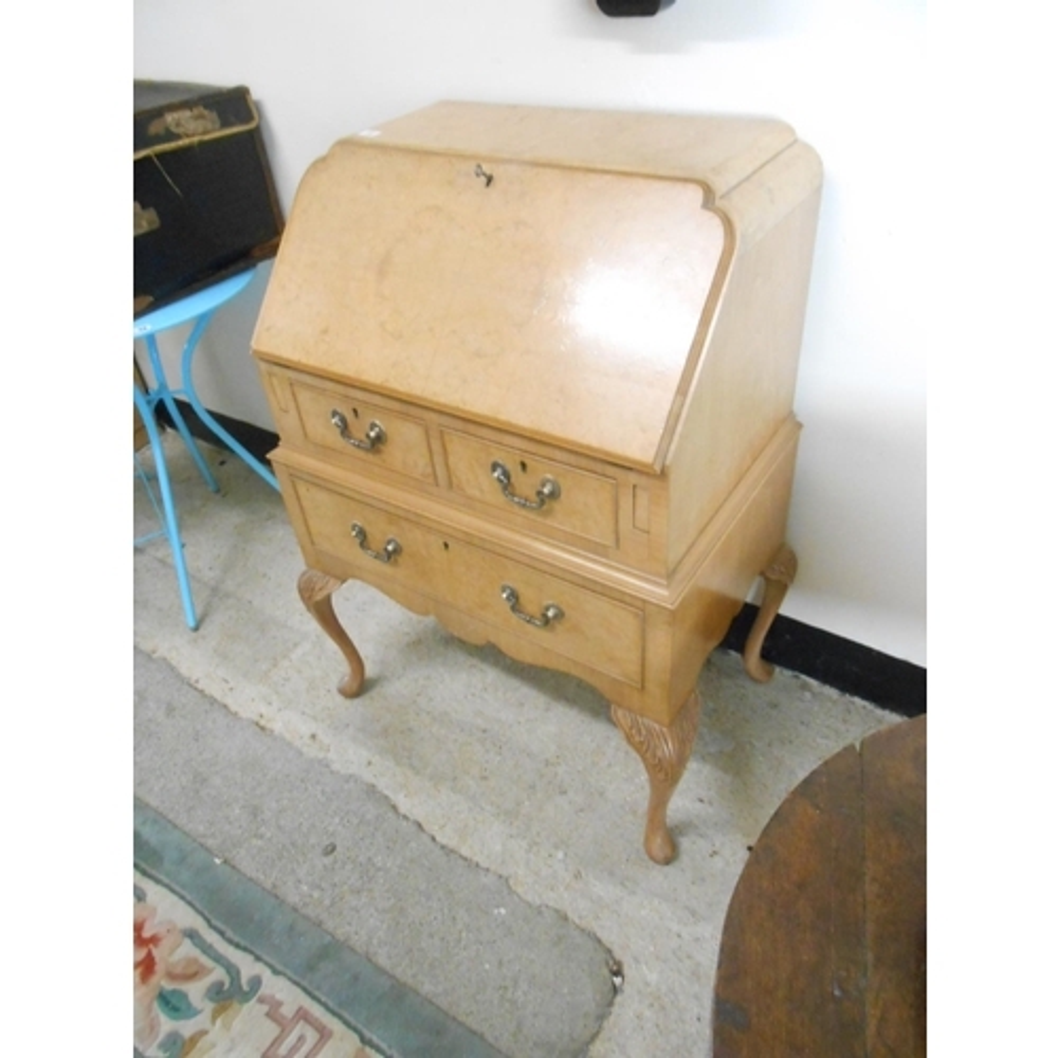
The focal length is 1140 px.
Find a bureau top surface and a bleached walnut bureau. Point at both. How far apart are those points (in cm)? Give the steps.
Bureau top surface: pixel (517, 265), depth ≈ 151.0 cm
Bleached walnut bureau: pixel (546, 388), depth ≈ 146.6 cm
Offset across the image ≈ 17.2 cm
Depth offset = 151.0 − 146.6 = 4.4 cm
Straight-line distance = √(offset across the image² + depth offset²) = √(17.2² + 4.4²) = 17.8 cm
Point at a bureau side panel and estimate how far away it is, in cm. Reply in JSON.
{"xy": [748, 348], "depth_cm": 153.8}
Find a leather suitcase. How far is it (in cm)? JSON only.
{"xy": [197, 189], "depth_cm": 211.9}
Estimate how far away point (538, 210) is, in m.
1.514
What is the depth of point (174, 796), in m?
2.080
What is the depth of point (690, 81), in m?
1.669
